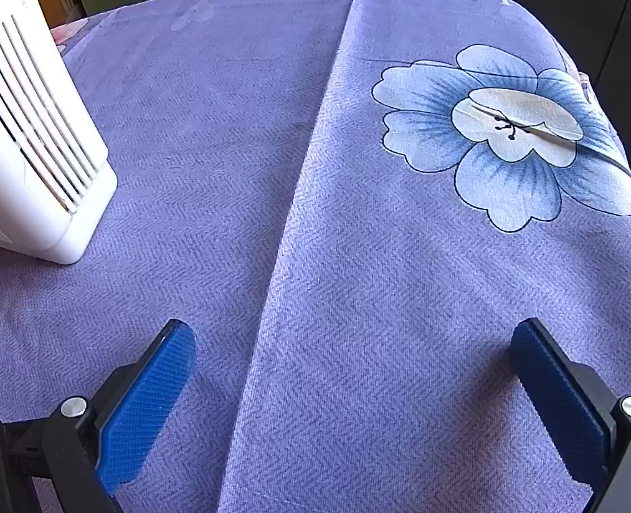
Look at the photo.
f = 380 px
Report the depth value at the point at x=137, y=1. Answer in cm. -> roughly 123.2 centimeters
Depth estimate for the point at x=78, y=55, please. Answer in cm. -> roughly 25.0 centimeters
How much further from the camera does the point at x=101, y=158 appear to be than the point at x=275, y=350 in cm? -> roughly 2.7 centimeters
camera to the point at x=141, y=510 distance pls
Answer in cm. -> roughly 9.2 centimeters
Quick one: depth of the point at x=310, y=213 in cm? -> roughly 14.1 centimeters
